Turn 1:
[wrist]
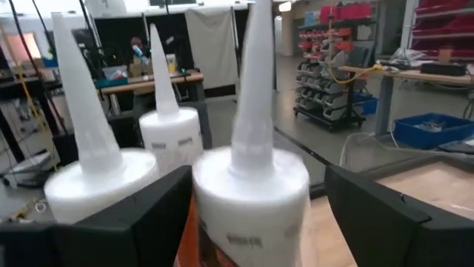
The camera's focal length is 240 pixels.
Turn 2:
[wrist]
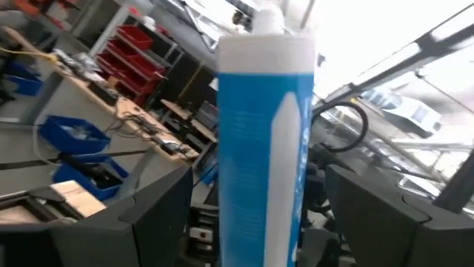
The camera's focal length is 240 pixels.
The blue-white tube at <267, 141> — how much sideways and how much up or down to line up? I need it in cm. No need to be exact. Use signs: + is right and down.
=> 0, -2
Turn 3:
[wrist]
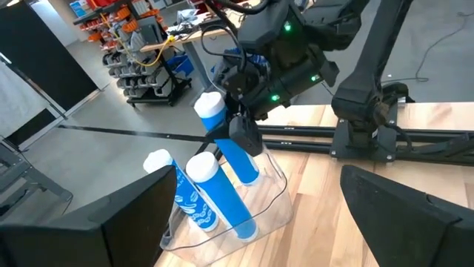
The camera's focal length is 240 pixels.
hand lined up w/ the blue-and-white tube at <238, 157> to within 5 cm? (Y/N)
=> N
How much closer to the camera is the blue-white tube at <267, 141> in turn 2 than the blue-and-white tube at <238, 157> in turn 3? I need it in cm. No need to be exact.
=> 35
